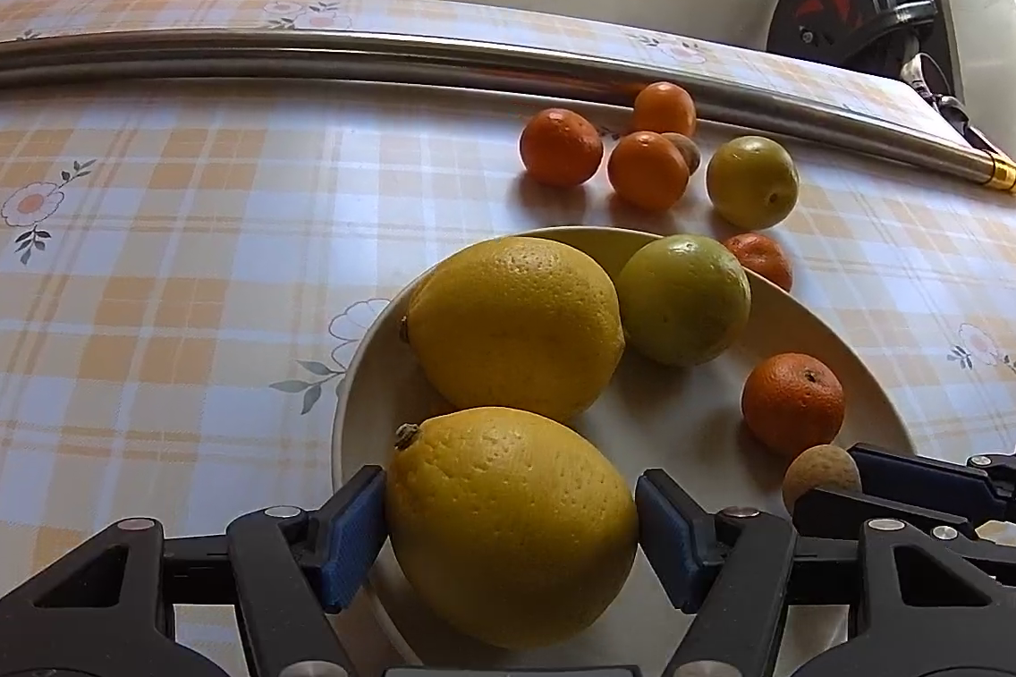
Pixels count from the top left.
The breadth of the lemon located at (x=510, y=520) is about 4.9 cm.
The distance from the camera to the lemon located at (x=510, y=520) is 12.0 cm.
